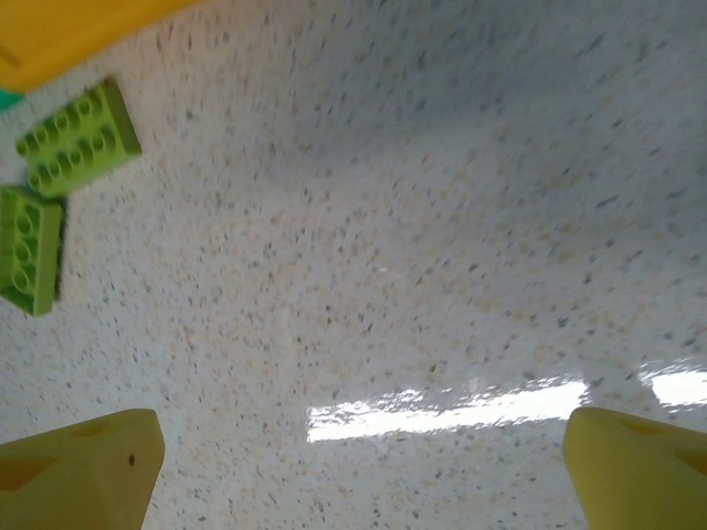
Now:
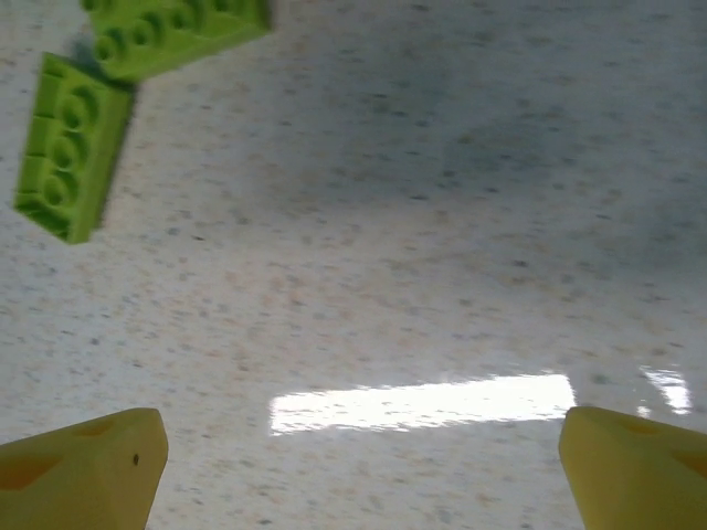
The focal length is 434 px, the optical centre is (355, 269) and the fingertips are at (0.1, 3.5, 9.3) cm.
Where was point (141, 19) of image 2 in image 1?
[55, 156]
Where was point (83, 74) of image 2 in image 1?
[25, 197]
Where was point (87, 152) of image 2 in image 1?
[37, 249]
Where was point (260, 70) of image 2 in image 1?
[139, 180]
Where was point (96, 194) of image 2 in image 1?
[51, 277]
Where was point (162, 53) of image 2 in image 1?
[72, 178]
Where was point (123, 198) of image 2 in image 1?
[71, 277]
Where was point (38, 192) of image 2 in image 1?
[11, 280]
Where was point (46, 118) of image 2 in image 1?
[11, 227]
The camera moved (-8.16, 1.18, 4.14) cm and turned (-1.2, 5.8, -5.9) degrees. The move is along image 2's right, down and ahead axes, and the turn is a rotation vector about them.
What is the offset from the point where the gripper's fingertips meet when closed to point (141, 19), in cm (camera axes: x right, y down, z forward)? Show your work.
Match in image 1: (55, 156)
Lens distortion: small
With the camera's turn undone = (55, 156) rotated by (1.2, -5.8, 5.9) degrees = (-2, 101)
Parallax in x = -2 - 141 = -143 px
Pixels from centre = -2 - 355 = -357 px
Depth = (focal length * move right - pixels from centre * move ahead) / parallax = (434 * (-8.16) - (-357) * 4.14) / (-143) = (-3541.44 - (-1477.98)) / (-143) = -2063.46 / (-143) = 14.4 cm
Right of the camera = (x - centre x) * depth / focal length = (141 - 355) * 14.4 / 434 = -7.1 cm
Down from the camera = (y - centre y) * depth / focal length = (19 - 269) * 14.4 / 434 = -8.3 cm
From the fingertips = (right, down, depth) - fingertips = (-7.1, -8.3, 14.4) - (0.1, 3.5, 9.3) = (-7.2, -11.8, 5.1) cm
Is that point where the fingertips would close? no
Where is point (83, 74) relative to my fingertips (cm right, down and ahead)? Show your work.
Match in image 1: (25, 197)
Lens distortion: small
With the camera's turn undone = (25, 197) rotated by (1.2, -5.8, 5.9) degrees = (-41, 142)
Parallax in x = -41 - 83 = -124 px
Pixels from centre = -41 - 355 = -396 px
Depth = (focal length * move right - pixels from centre * move ahead) / parallax = (434 * (-8.16) - (-396) * 4.14) / (-124) = (-3541.44 - (-1639.44)) / (-124) = -1902 / (-124) = 15.3 cm
Right of the camera: about -9.7 cm
Down from the camera: about -7.0 cm
From the fingertips = (right, down, depth) - fingertips = (-9.7, -7.0, 15.3) - (0.1, 3.5, 9.3) = (-9.8, -10.5, 6.0) cm
Is that point where the fingertips would close? no
